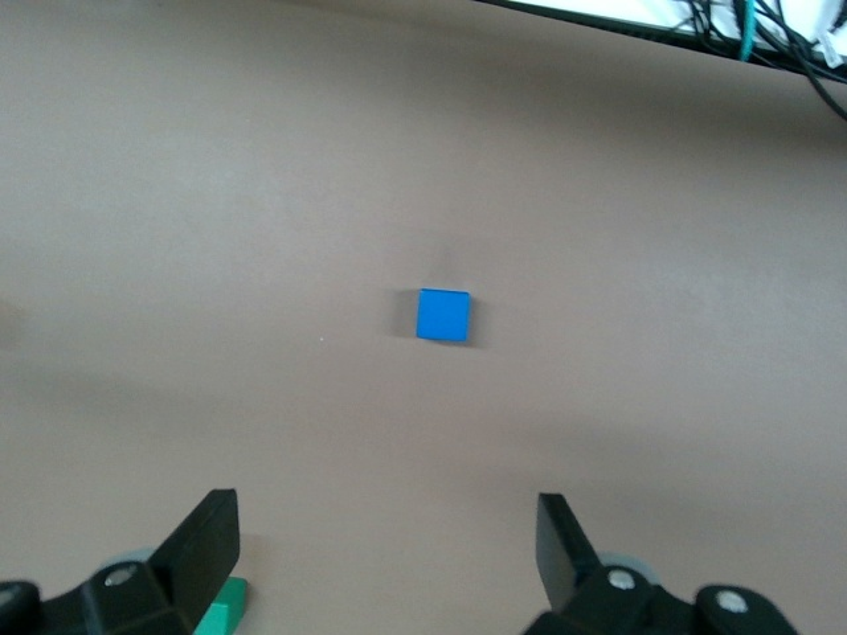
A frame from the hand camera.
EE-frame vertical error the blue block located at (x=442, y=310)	up: 2.8 cm
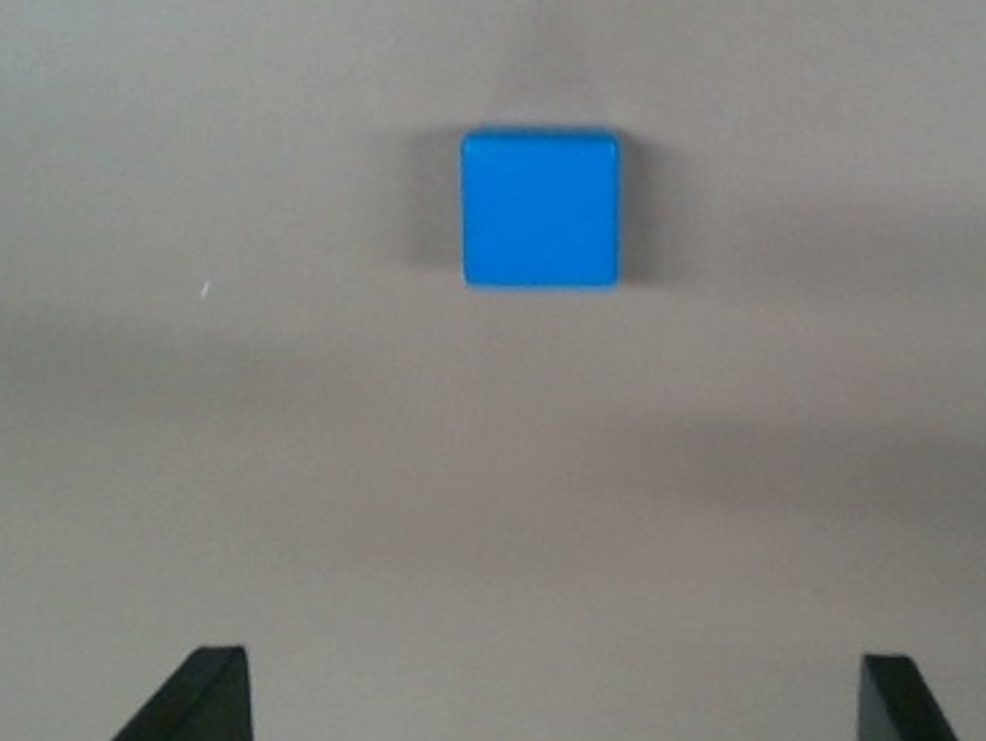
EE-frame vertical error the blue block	up: 7.5 cm
